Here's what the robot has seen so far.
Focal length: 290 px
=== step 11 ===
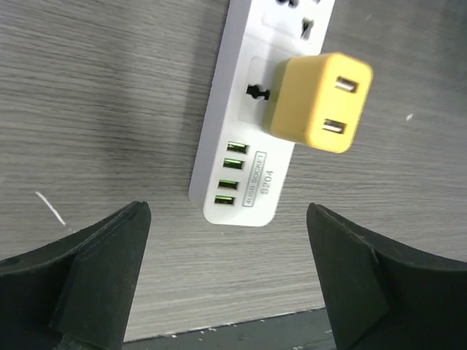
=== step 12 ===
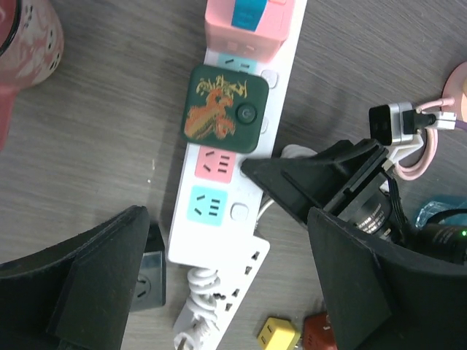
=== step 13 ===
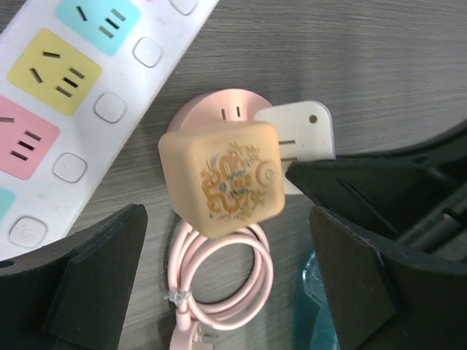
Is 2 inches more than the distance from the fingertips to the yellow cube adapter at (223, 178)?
Yes
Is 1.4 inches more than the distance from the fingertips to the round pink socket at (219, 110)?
No
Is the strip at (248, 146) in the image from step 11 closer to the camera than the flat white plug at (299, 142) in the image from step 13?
Yes
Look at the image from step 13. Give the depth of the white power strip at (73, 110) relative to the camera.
6.3 inches
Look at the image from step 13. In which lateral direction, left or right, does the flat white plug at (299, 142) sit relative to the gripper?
Right
